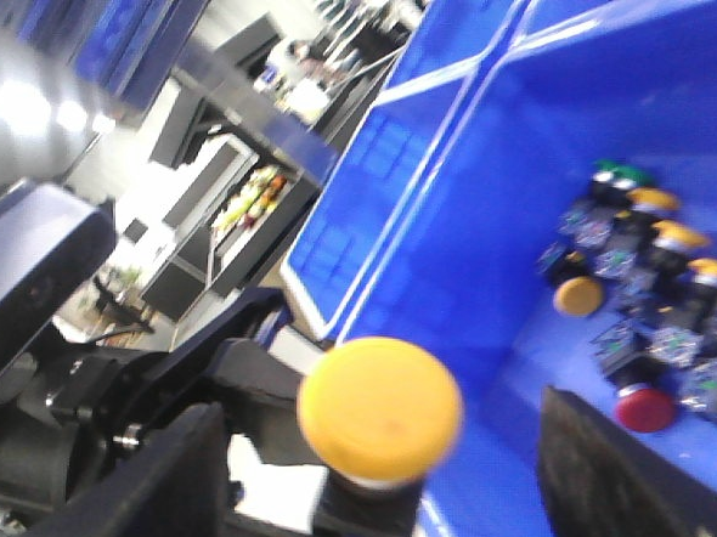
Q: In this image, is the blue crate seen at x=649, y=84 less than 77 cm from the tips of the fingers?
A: yes
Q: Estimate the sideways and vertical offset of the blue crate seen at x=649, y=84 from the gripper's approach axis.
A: right 19.3 cm; up 4.9 cm
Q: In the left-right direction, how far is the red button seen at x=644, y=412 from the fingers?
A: right 17.8 cm
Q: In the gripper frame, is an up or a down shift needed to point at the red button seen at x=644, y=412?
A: down
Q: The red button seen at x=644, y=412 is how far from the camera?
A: approx. 40.0 cm
